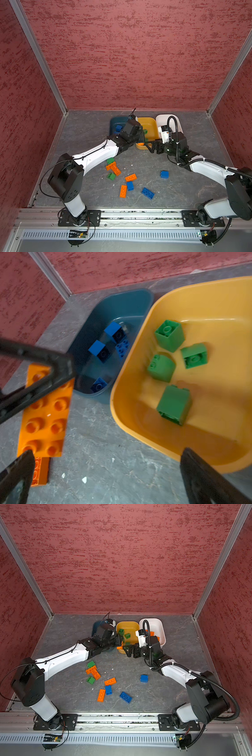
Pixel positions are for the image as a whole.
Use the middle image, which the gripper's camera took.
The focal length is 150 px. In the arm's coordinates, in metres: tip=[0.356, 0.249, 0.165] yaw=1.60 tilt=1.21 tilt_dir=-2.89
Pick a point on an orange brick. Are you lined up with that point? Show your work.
Orange brick: pixel (45, 421)
Spot straight below the gripper: (162, 480)
Error right in the image ≈ -0.033 m
Error up in the image ≈ 0.021 m
Image right, in the arm's axes = (cos(yaw), sin(yaw)) = (cos(1.60), sin(1.60)) = (-0.029, 1.000)
Image up, in the arm's axes = (-sin(yaw), cos(yaw)) = (-1.000, -0.029)
Move = error right × image right + error up × image up = -0.033 × (-0.029, 1.000) + 0.021 × (-1.000, -0.029) = (-0.020, -0.034) m
New position = tip + move = (0.356, 0.249) + (-0.020, -0.034) = (0.336, 0.215) m
Distance to move = √((-0.020)² + (-0.034)²) = 0.039 m
Lined up (within 0.02 m)? 0.039 ≥ 0.02, so no
